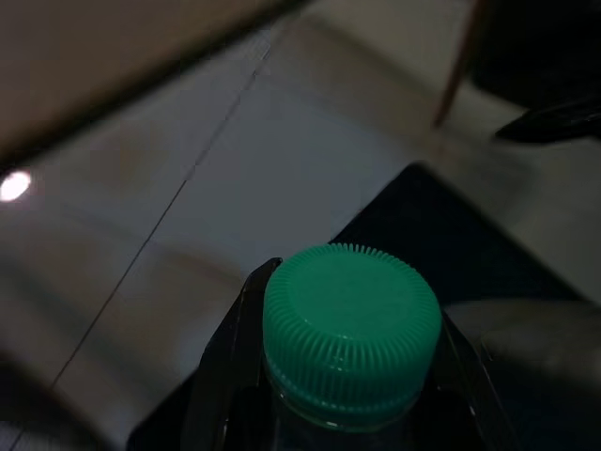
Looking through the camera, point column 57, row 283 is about 32 inches away.
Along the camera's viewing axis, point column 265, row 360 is 3 inches out.
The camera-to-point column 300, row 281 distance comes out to 3 inches.
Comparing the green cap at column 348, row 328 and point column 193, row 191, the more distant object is point column 193, row 191.
